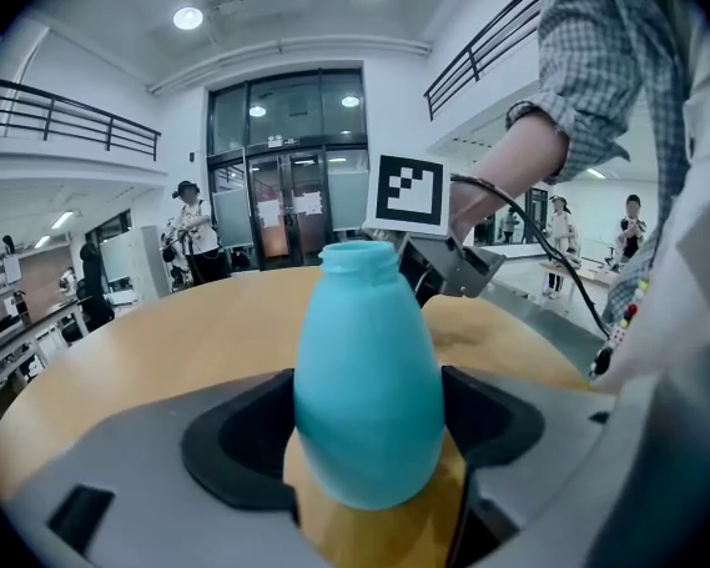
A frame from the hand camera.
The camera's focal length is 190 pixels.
Give the 3D distance separating the bottle located at (x=367, y=371) and the point at (x=443, y=373). No need to be exact.
Answer:
5 centimeters
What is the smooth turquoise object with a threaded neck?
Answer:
It is a bottle with no cap on it.
For this image, determine the depth of the point at (x=262, y=422). No need to be exact.
Answer:
It's 7 centimeters away.
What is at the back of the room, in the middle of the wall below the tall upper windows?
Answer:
Glass double doors
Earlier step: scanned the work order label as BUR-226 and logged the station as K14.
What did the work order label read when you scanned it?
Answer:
BUR-226
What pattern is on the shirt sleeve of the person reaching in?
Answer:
A checked pattern
